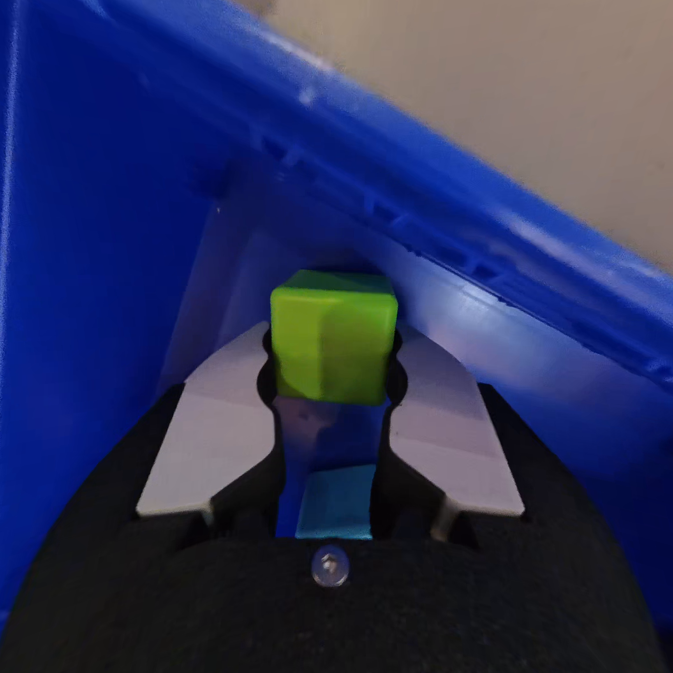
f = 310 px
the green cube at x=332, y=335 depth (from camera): 10 centimeters.
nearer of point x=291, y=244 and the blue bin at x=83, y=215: The blue bin at x=83, y=215.
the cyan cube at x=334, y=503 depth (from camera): 15 centimeters.
